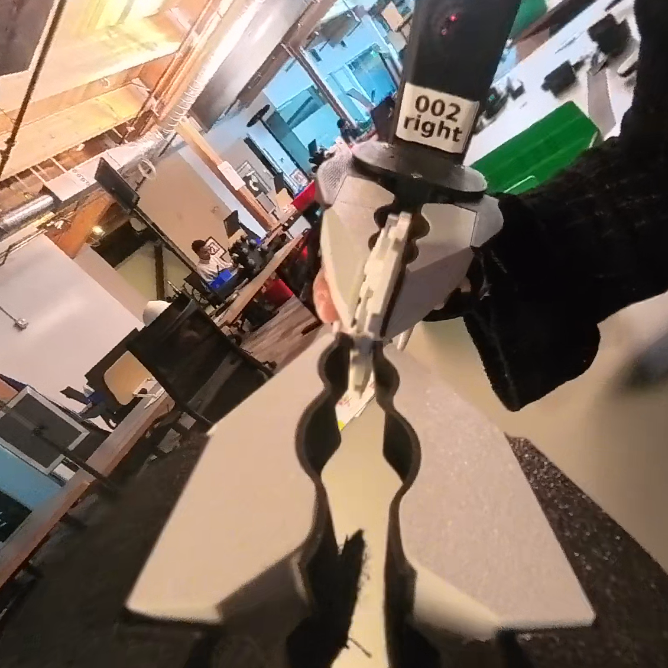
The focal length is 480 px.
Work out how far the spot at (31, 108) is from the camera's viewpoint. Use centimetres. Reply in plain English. It's roughly 542.1 centimeters from the lens.
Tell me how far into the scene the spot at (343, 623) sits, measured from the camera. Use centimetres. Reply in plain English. Close to 35.2 centimeters.
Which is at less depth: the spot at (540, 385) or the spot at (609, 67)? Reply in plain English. The spot at (540, 385) is in front.
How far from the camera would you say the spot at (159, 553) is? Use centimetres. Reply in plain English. About 6.9 centimeters.
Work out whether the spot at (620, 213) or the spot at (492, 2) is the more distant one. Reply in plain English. The spot at (620, 213) is the farther one.
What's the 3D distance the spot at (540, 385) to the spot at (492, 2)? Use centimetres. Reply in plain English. Around 22.0 centimeters, point to point.
